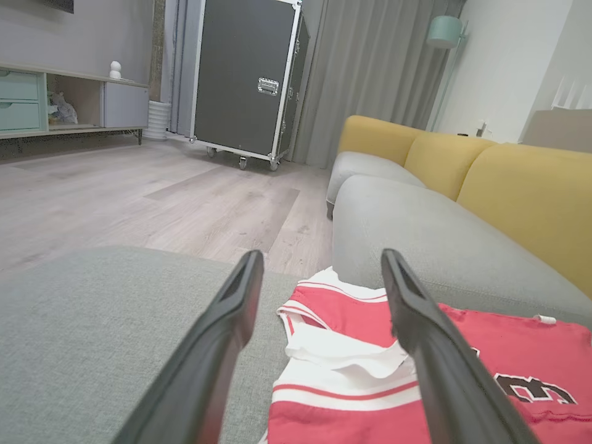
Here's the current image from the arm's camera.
the grey curtain located at (x=369, y=61) vs the low cabinet located at (x=18, y=99), which is further away
It's the grey curtain.

How far is pixel (x=449, y=176) from me, looking through this camera? I need it in m.
It's roughly 1.65 m from the lens.

Can you see whether pixel (x=106, y=155) or pixel (x=129, y=24) is farther from the camera?
Pixel (x=129, y=24) is more distant.

Looking from the camera, how much further away is pixel (x=341, y=47) than pixel (x=146, y=197)? I need it in m.
It's 1.64 m deeper.

Depth comparison between pixel (x=189, y=295) and pixel (x=330, y=246): which is farther?
pixel (x=330, y=246)

How far is pixel (x=189, y=295) located from the low cabinet located at (x=18, y=99)? I need it in m.
Around 1.96 m.

